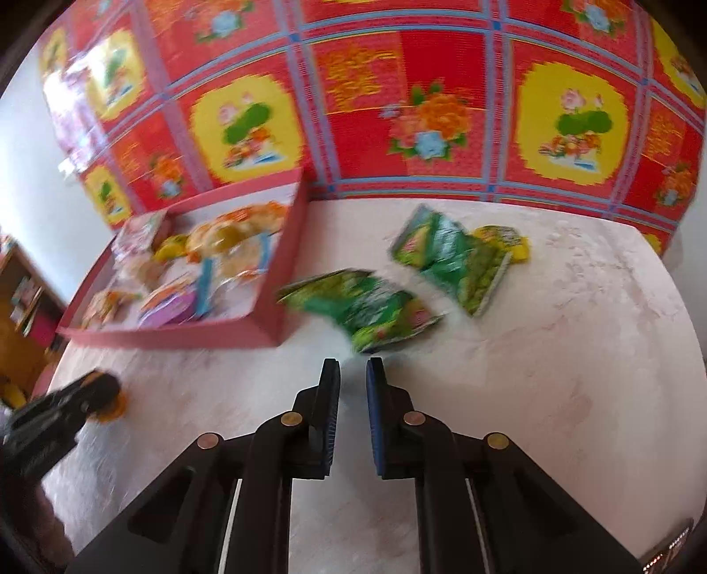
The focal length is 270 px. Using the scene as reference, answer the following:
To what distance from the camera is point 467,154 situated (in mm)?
170

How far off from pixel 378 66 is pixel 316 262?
0.142 m

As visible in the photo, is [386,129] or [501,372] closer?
[501,372]

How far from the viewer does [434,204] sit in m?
0.194

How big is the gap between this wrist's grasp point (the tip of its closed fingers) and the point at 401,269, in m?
0.063

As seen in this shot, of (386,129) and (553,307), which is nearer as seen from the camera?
(553,307)

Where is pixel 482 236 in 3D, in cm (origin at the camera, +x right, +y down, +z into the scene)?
(7.4, -3.4, 14.2)

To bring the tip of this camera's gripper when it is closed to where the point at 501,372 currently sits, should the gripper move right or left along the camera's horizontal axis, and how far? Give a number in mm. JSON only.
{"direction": "right", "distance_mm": 64}

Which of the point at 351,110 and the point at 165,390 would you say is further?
the point at 351,110

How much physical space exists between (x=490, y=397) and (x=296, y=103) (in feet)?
0.720

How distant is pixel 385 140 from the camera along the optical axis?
17.6 centimetres

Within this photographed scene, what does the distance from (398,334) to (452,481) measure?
70 mm

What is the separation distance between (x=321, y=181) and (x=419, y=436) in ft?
0.673

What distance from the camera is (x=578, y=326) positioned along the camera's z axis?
0.107 m

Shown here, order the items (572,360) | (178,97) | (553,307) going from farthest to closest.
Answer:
1. (178,97)
2. (553,307)
3. (572,360)

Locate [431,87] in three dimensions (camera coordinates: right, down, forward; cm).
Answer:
(5.2, -13.9, 13.6)

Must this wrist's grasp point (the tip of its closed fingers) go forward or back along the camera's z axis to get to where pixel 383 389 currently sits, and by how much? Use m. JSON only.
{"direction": "back", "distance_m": 0.038}

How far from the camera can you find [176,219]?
0.778ft

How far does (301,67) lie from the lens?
137 millimetres

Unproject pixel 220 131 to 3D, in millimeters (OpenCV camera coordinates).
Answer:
(-115, -141, 182)

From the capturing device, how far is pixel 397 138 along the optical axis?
0.174 m

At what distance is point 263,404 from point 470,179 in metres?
0.207

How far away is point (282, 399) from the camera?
11.4 cm

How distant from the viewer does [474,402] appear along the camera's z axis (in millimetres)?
98

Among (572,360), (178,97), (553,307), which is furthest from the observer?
(178,97)

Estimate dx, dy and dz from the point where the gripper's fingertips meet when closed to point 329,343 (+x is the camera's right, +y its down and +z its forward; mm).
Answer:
(-13, -13, 0)

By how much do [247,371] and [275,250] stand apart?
0.211ft
